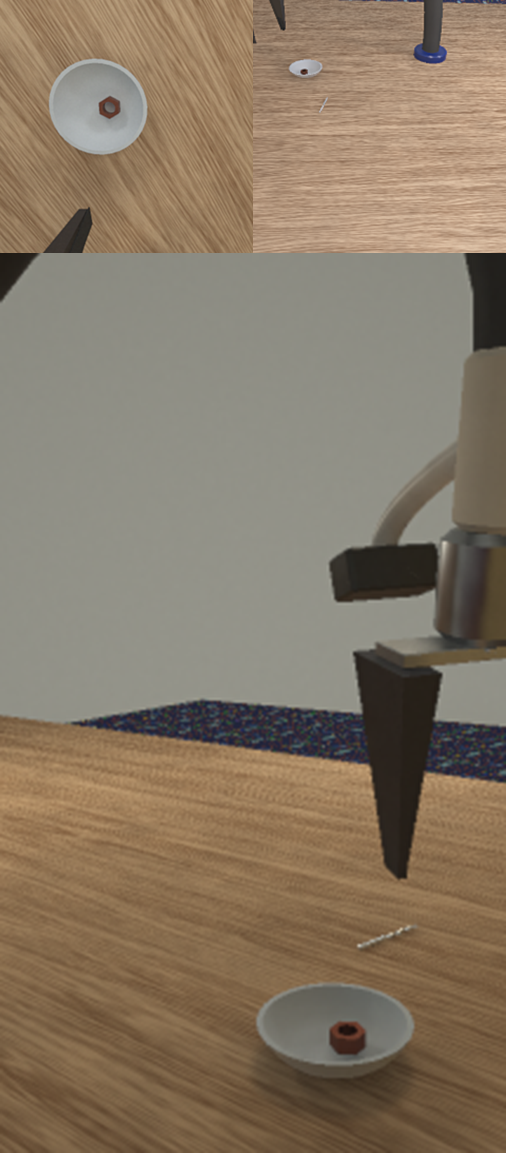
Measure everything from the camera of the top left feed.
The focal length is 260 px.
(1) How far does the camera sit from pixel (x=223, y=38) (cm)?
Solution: It's roughly 20.2 cm from the lens.
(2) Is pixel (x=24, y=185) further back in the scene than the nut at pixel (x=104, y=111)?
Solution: yes
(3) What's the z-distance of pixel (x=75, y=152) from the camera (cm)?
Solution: Roughly 24.7 cm.
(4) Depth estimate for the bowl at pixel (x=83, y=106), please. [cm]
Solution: That's 23.1 cm.
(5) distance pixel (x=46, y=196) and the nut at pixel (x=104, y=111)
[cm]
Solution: Roughly 10.3 cm in a straight line.
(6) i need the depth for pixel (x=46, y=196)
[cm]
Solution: I'd estimate 26.2 cm.
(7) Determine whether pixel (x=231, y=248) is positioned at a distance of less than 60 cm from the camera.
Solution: yes
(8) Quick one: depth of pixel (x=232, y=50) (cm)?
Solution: Looks like 20.3 cm.
